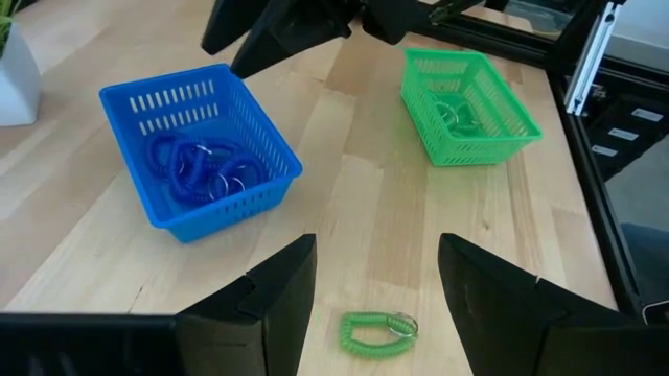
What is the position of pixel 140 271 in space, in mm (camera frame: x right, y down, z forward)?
(-155, 63, 265)

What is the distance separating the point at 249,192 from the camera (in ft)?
0.838

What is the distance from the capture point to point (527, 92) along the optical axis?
0.525 m

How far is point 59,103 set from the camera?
0.352 meters

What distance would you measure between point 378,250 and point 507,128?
0.736 ft

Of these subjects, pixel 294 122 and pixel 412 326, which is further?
pixel 294 122

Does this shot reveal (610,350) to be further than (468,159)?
No

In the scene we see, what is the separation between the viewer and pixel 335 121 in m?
0.406

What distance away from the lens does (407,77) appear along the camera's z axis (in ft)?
1.389

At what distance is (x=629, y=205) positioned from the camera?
167.6 cm

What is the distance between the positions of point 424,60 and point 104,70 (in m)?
0.387

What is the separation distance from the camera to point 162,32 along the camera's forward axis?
456 mm

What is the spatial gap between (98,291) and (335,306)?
0.179 m

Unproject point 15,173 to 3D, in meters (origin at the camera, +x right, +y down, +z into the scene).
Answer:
(-0.285, -0.016, 0.296)

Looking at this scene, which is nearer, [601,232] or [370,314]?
[370,314]

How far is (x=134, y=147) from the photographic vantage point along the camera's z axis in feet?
0.957

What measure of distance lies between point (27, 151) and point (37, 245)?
0.107 meters
